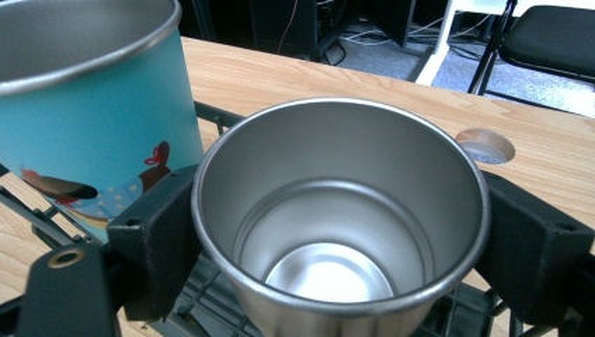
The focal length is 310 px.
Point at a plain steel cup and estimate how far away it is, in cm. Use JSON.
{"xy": [341, 201], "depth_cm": 12.8}
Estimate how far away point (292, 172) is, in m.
0.12
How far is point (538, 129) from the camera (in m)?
0.29
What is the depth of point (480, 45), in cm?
172.0
